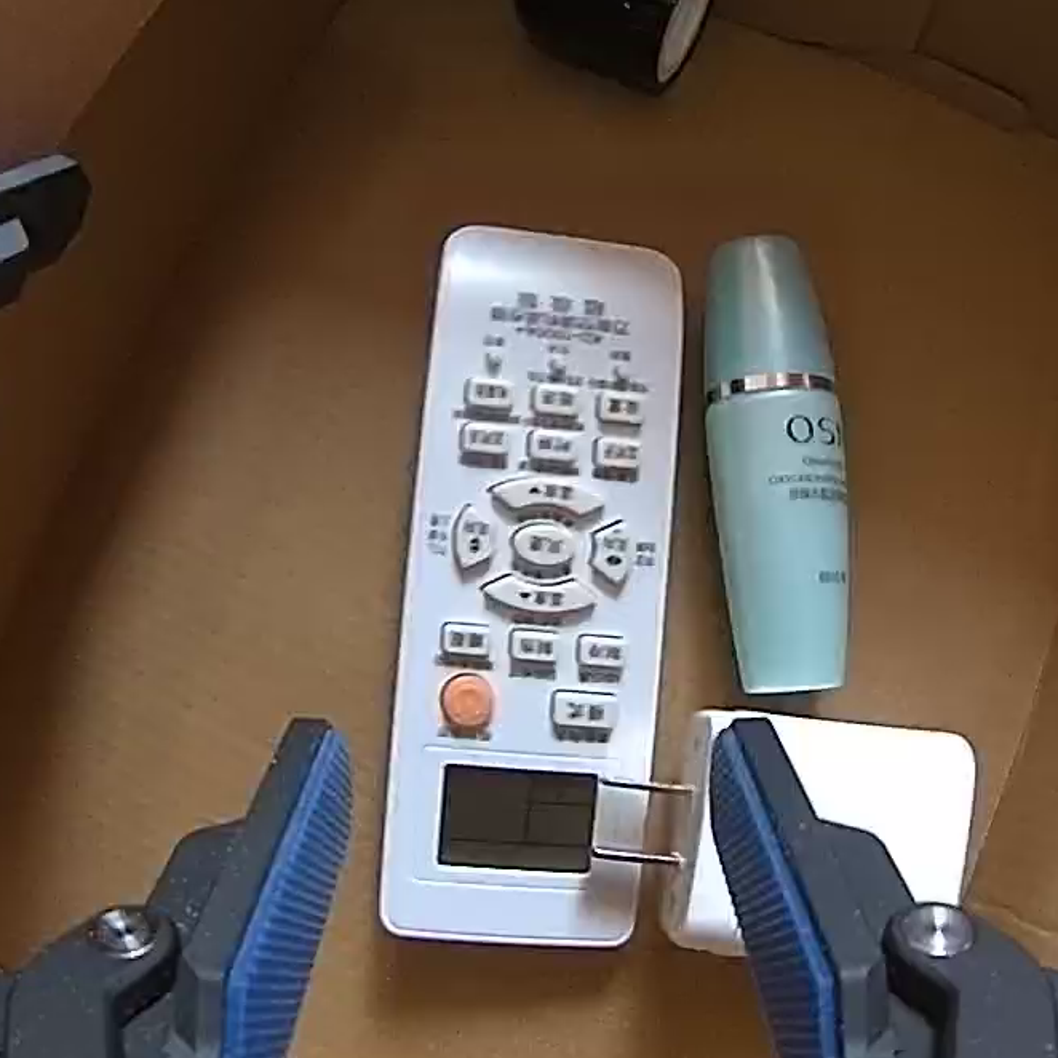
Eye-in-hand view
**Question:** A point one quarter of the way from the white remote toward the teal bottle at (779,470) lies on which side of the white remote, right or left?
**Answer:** right

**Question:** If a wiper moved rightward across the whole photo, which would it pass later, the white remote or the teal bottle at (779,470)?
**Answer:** the teal bottle

